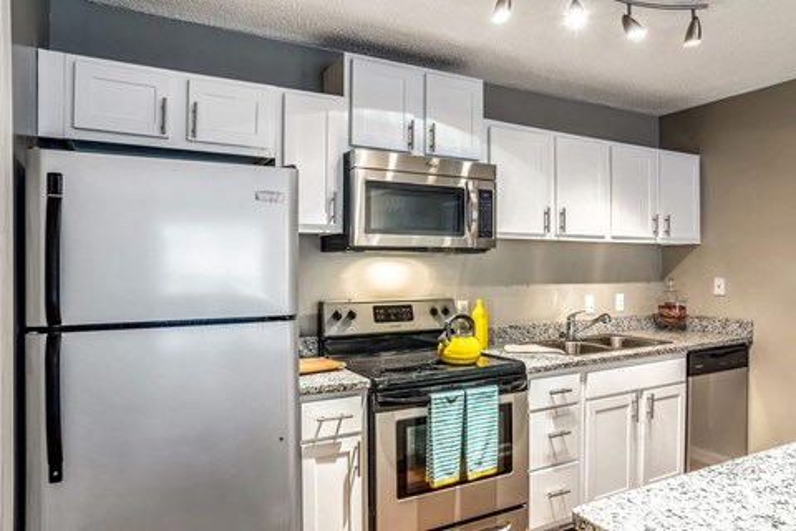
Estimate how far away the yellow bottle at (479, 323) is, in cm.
292.8
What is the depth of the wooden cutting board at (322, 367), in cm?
231.8
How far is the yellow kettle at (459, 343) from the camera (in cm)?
246.7
